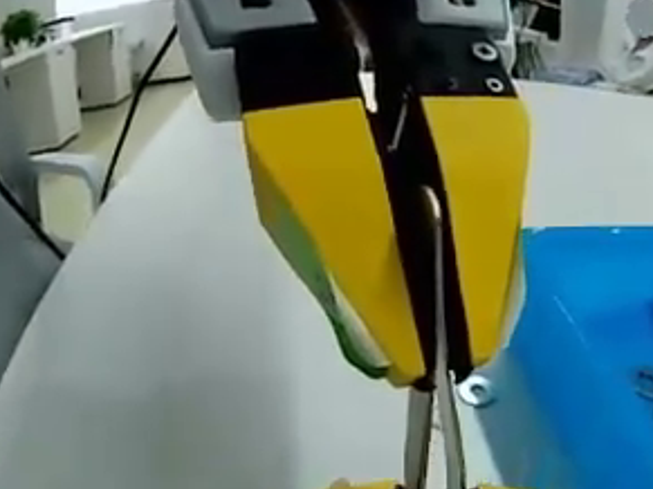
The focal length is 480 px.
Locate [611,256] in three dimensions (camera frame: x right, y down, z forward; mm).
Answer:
(137, 5, 201)

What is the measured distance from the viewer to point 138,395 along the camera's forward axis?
194mm

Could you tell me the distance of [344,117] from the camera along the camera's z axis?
0.256 ft

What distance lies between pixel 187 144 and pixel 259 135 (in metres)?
0.43

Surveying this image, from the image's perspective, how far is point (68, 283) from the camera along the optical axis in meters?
0.27

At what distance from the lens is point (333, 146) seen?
0.08m

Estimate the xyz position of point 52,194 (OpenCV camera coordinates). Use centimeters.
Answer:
(-150.4, -28.3, 226.0)

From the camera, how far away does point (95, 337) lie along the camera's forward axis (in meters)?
0.23

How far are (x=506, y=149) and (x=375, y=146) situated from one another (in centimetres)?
2.3

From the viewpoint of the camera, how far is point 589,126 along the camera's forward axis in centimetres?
54.6

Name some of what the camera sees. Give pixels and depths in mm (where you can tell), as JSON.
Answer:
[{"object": "small flat steel ring washer", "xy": [476, 389]}, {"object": "thin silver metal tweezers", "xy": [452, 456]}, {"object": "white table", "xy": [124, 463], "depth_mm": 163}]

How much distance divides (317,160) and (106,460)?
15.9 cm

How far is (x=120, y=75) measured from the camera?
3.80m

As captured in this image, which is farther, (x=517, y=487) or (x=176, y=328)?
(x=176, y=328)

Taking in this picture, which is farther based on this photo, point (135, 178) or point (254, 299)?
point (135, 178)

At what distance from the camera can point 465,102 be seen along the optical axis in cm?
8.1

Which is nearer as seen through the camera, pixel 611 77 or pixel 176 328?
pixel 176 328

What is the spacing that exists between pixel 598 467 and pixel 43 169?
43.93 inches
